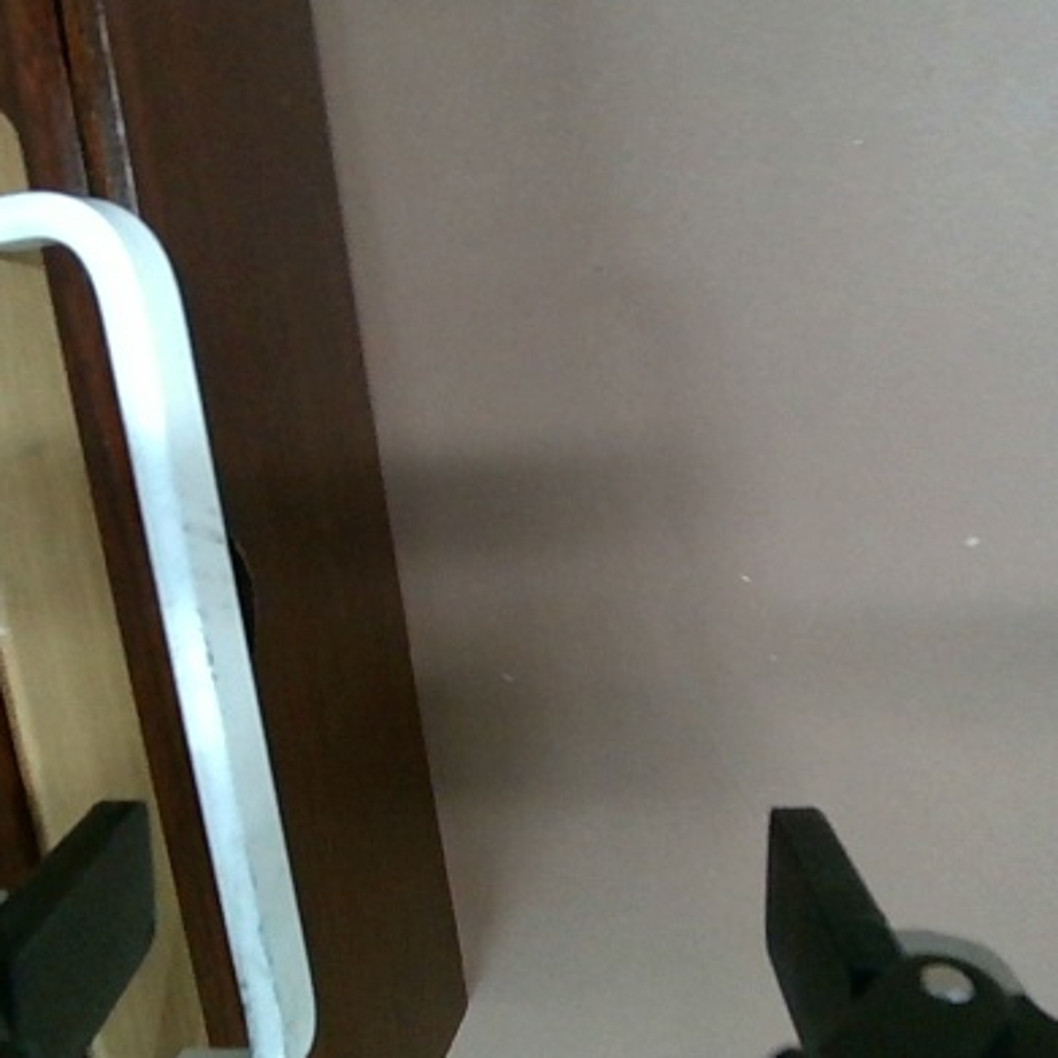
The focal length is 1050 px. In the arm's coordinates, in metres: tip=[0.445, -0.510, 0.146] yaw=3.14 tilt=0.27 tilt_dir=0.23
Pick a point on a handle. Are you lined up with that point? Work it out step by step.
Handle: at (179, 539)
Going straight down, the gripper lands at: (625, 600)
Error right in the image ≈ -0.043 m
Error up in the image ≈ 0.051 m
Image right, in the arm's axes = (cos(yaw), sin(yaw)) = (cos(3.14), sin(3.14)) = (-1.000, 0.002)
Image up, in the arm's axes = (-sin(yaw), cos(yaw)) = (-0.002, -1.000)
Move = error right × image right + error up × image up = -0.043 × (-1.000, 0.002) + 0.051 × (-0.002, -1.000) = (0.043, -0.051) m
Goal = tip + move = (0.445, -0.510) + (0.043, -0.051) = (0.488, -0.561) m
Length of the move = √(0.043² + (-0.051)²) = 0.067 m
Lined up (within 0.02 m)? 0.067 ≥ 0.02, so no
